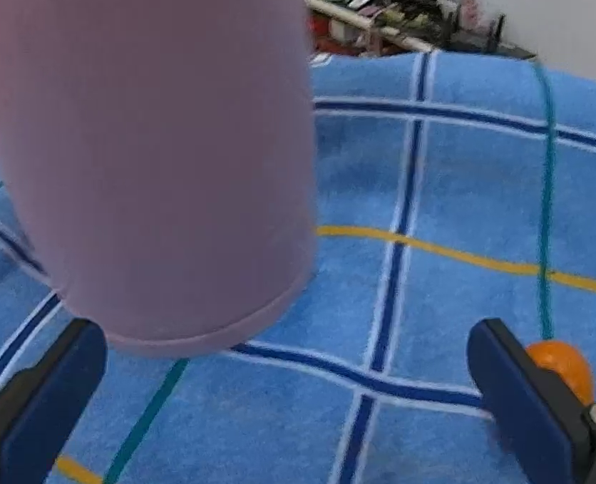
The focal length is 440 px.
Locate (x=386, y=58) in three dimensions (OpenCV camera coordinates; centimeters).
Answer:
(5.5, -11.1, 24.6)

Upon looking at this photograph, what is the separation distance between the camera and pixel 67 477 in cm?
13.0

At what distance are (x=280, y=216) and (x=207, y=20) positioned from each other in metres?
0.079

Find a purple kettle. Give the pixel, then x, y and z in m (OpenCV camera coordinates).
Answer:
[132, 53], at (-0.040, -0.045, 0.093)

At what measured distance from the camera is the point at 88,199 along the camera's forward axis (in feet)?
0.391

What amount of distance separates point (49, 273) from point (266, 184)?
0.100 m

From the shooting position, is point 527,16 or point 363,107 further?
point 527,16

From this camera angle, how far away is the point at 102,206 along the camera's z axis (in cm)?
12.1

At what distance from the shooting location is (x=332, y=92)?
24.7cm

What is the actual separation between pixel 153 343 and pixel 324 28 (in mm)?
1866

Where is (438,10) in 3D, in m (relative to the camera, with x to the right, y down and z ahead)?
(0.507, -0.804, 1.324)

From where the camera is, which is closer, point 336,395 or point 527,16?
point 336,395

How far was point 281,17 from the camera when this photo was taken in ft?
0.377

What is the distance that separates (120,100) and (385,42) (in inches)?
57.70

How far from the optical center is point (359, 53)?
60.42 inches

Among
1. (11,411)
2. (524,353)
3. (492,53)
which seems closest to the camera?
(11,411)

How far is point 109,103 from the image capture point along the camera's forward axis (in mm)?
100

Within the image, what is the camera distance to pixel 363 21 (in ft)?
4.626
